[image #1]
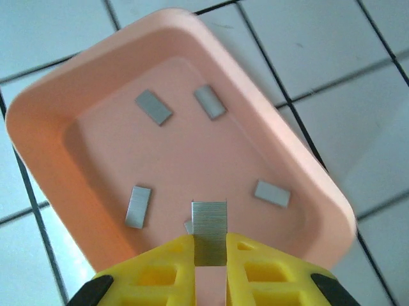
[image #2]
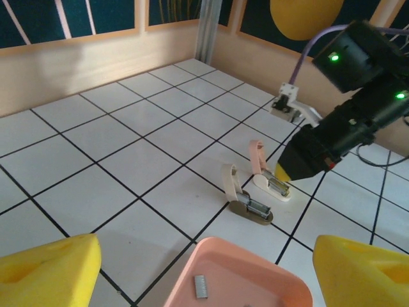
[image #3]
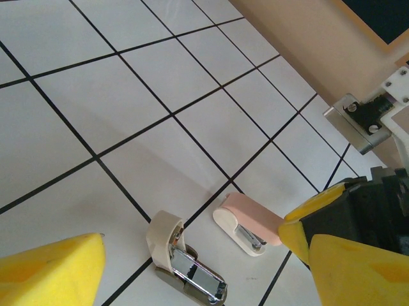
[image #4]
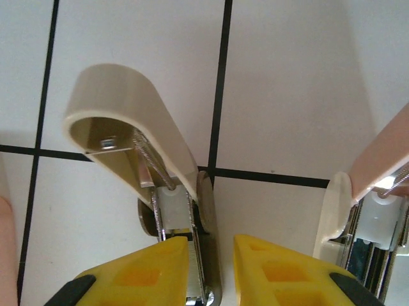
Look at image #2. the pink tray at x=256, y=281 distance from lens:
295 millimeters
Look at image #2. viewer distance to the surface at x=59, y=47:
469 millimeters
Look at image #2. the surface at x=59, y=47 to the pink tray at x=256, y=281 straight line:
511 millimeters
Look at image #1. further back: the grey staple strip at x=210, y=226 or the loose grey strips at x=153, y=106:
The loose grey strips
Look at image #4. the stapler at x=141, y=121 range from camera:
59 millimeters
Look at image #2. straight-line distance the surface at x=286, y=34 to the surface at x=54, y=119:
597 millimeters
